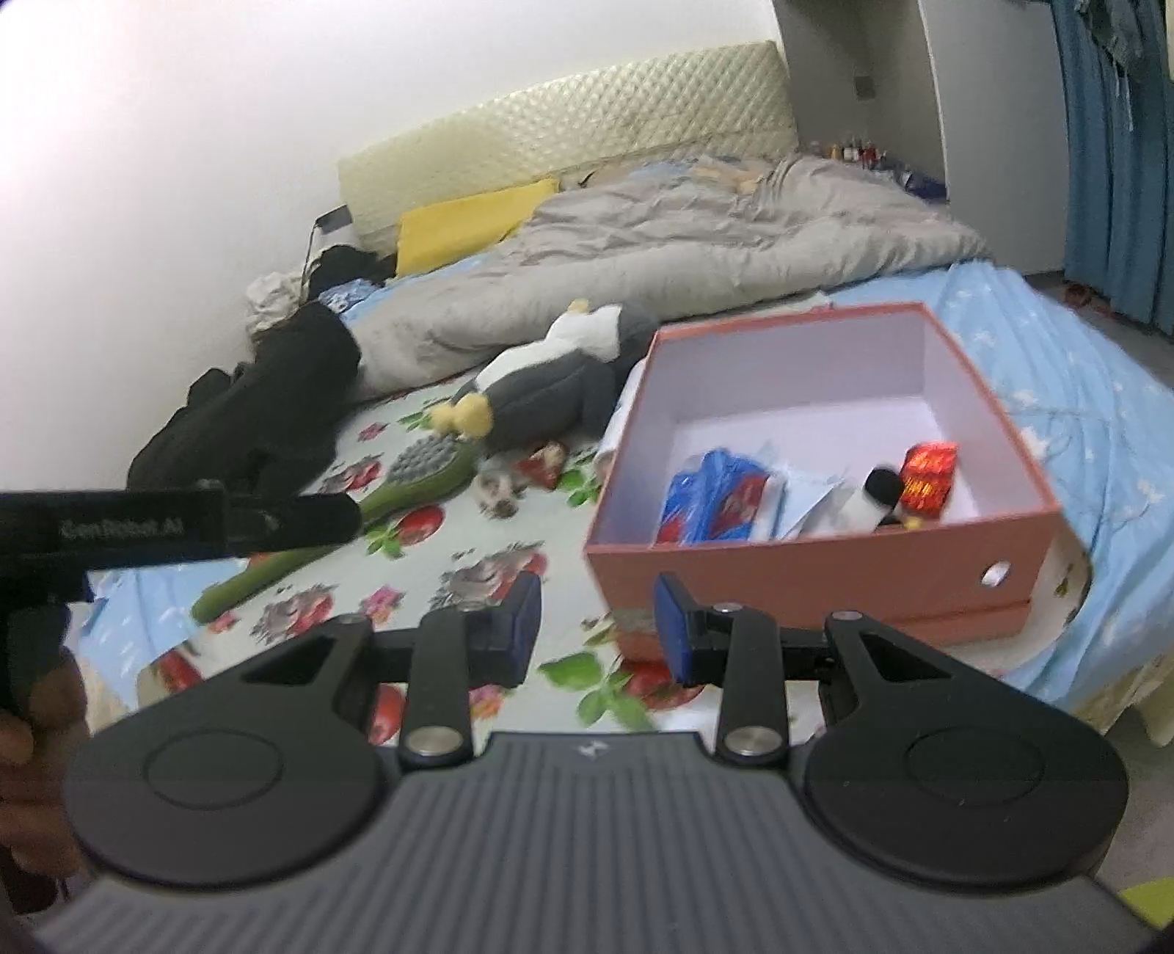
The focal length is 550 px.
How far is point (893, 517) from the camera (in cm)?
35.3
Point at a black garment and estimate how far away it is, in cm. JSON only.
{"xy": [258, 428], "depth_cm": 74.6}
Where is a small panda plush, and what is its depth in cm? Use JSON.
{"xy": [544, 389], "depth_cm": 60.5}
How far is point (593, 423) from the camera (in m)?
0.656
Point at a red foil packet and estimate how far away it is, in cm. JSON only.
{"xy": [927, 472], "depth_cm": 43.7}
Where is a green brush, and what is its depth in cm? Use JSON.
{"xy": [438, 465], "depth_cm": 63.3}
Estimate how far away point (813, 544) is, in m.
0.288
